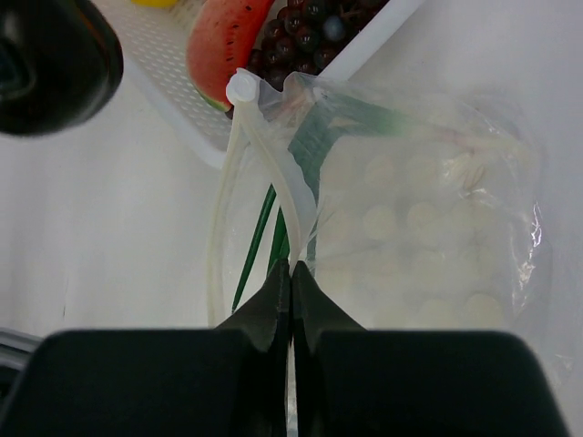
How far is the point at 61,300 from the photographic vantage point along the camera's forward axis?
447 mm

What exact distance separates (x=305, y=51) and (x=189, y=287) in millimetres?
264

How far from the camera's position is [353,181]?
1.020ft

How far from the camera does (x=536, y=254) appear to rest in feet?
0.950

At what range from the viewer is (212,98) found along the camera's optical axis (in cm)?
29.8

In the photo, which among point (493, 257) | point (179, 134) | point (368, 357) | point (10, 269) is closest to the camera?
point (368, 357)

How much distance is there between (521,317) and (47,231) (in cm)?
53.4

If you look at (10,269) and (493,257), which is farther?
(10,269)

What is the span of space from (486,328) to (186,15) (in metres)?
0.430

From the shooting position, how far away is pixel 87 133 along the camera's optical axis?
43.2 cm

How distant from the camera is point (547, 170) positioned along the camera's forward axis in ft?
0.948

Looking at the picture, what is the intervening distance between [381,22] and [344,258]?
0.185 meters

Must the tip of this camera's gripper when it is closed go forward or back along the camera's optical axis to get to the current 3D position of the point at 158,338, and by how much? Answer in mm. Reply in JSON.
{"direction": "back", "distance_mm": 115}

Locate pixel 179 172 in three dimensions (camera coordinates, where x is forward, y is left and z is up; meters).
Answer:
(0.393, 0.127, 0.055)

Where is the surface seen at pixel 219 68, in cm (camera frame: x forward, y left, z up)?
(30.1, 6.4, 13.0)

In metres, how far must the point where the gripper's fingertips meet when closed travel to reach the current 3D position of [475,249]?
0.215

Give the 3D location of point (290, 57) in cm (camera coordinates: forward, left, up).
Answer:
(29.6, 0.4, 13.7)

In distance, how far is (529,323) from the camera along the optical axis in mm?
291

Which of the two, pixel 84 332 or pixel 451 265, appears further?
pixel 451 265

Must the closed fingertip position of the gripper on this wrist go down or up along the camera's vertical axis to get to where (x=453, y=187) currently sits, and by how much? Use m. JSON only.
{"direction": "up", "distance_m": 0.049}

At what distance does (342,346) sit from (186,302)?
0.386 m

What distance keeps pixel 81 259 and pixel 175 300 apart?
143 millimetres

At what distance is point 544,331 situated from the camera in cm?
28.9

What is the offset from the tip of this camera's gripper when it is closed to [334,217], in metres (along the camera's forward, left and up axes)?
(0.166, -0.037, 0.024)

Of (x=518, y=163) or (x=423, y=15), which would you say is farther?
(x=423, y=15)

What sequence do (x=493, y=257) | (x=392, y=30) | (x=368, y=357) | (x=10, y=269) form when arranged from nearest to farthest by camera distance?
(x=368, y=357)
(x=392, y=30)
(x=493, y=257)
(x=10, y=269)

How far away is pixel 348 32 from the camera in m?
0.289
